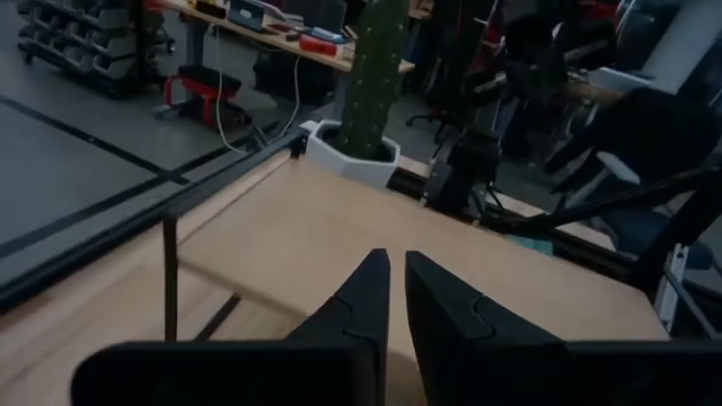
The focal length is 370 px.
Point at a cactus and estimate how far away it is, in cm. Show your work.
Position in the image: (375, 79)
Edges: (351, 73), (399, 82)
Size in the image = sqrt((399 - 351)^2 + (82 - 73)^2) = 49 px
Real size: about 6.5 cm
Depth = focal length * real size / size in the image = 370 * 6.5 / 49 = 49.1 cm
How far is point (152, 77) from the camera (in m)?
3.167
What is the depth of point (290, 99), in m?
3.035
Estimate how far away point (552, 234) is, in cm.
69.6
